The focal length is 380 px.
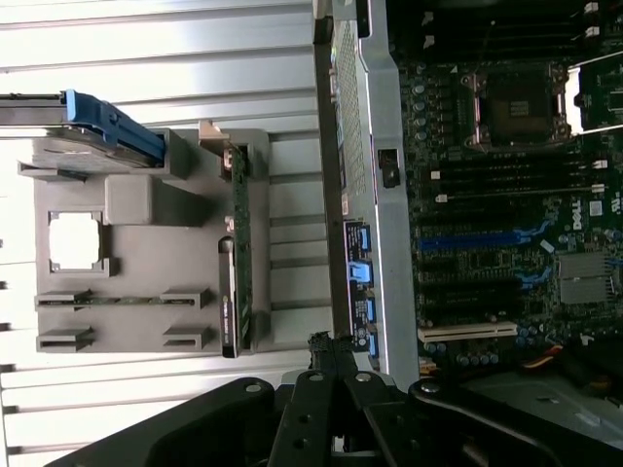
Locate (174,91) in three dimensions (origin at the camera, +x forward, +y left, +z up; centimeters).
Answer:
(35.9, 12.8, 13.8)

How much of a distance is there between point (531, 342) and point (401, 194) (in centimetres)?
24.5

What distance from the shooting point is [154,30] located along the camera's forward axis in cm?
35.7

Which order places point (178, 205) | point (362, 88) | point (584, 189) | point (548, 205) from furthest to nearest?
point (548, 205), point (584, 189), point (178, 205), point (362, 88)

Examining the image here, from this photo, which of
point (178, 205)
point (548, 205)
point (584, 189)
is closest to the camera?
point (178, 205)

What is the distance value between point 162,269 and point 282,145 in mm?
162

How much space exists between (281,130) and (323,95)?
0.051 m

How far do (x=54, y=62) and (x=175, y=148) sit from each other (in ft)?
0.516

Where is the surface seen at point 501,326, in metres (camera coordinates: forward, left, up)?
(0.336, -0.169, -0.078)

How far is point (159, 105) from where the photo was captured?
35.9 cm

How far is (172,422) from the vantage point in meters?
0.087

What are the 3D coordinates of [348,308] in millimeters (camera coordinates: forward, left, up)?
(350, -35, -64)

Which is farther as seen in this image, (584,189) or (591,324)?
(591,324)

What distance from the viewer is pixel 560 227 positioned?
34.7 centimetres

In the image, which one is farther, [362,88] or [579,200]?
[579,200]

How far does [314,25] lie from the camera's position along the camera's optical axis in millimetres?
314

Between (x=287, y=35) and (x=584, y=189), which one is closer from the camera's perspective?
(x=584, y=189)

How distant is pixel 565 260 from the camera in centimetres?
34.3

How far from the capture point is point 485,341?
0.344 metres

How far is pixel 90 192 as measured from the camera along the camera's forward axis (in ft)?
1.153

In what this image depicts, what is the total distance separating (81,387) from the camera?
367 mm

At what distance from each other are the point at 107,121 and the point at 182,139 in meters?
0.124

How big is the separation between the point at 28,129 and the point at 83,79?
7.38 inches
